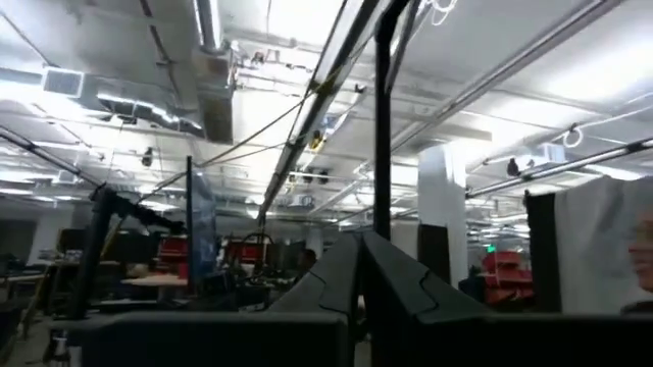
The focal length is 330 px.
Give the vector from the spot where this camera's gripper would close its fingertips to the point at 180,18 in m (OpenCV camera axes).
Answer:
(-1.116, -1.262, 2.316)

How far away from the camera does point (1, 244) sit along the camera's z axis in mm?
4197

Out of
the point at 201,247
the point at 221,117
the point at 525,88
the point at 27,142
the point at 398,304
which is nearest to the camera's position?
the point at 398,304

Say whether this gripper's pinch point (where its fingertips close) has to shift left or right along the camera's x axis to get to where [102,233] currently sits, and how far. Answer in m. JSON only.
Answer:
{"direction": "left", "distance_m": 0.736}

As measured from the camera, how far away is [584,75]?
2752 mm

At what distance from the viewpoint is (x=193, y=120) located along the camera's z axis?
3612mm

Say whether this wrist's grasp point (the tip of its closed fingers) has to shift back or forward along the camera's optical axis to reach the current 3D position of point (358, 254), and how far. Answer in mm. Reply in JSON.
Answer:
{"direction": "back", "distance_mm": 22}

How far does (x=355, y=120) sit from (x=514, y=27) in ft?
5.520

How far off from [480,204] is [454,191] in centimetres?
118.3

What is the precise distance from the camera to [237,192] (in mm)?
4642

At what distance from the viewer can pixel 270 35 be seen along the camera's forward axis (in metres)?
2.548

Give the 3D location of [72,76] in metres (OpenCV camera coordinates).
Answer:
(-2.441, -1.045, 3.111)

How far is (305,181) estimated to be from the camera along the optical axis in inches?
189.86

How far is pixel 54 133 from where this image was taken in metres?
3.982

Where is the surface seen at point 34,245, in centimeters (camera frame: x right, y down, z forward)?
(-396.5, 78.6, 439.2)

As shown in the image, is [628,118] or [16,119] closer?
[628,118]

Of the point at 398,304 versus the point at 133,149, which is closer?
the point at 398,304

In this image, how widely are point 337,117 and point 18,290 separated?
14.542ft

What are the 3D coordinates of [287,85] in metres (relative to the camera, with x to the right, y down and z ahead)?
(-0.392, -0.944, 3.068)

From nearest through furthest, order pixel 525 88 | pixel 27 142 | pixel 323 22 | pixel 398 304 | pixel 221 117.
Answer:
pixel 398 304, pixel 323 22, pixel 525 88, pixel 221 117, pixel 27 142

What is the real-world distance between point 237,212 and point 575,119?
4086 mm

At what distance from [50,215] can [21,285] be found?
977 mm

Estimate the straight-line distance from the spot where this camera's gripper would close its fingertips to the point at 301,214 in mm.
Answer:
4768

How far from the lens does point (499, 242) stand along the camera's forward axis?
4725 mm

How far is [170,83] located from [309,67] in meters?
1.367

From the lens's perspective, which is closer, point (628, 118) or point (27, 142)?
point (628, 118)

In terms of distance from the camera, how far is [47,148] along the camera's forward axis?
14.219ft
